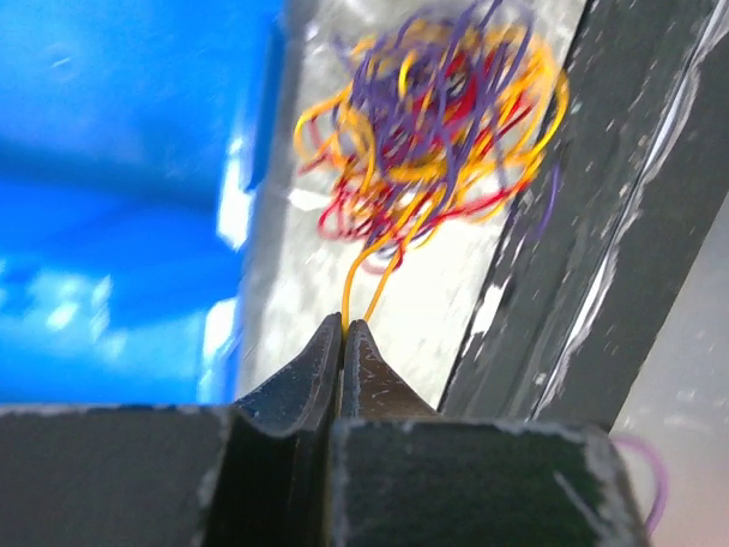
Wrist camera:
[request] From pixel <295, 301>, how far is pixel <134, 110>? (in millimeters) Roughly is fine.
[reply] 136
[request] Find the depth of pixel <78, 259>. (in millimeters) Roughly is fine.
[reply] 170
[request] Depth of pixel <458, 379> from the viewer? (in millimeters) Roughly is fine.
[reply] 306
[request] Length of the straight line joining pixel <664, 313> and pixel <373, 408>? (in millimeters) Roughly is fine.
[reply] 285
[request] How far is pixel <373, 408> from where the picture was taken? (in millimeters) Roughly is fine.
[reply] 78
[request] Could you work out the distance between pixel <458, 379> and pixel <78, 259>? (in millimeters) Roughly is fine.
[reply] 227
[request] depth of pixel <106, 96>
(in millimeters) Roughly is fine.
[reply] 244
